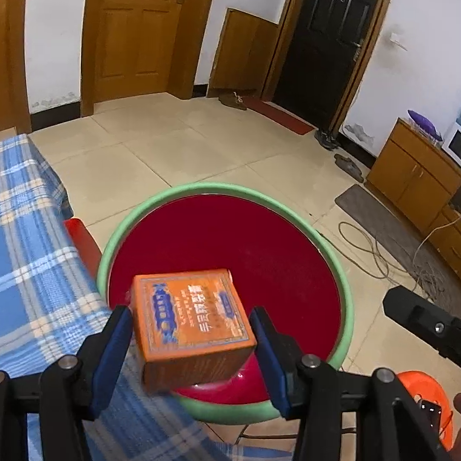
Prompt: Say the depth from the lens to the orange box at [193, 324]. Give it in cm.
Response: Roughly 10.4 cm.

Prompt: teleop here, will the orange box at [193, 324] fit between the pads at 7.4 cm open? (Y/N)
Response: Y

